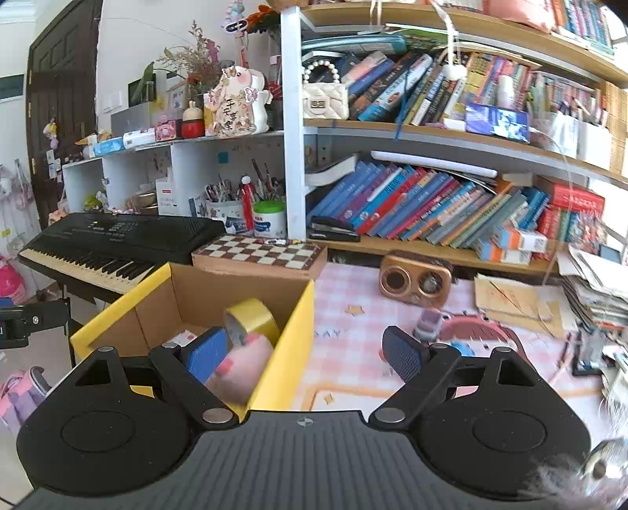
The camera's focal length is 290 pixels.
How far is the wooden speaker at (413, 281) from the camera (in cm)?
52.8
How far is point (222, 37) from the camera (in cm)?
74.3
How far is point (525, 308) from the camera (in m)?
0.460
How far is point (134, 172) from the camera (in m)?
1.050
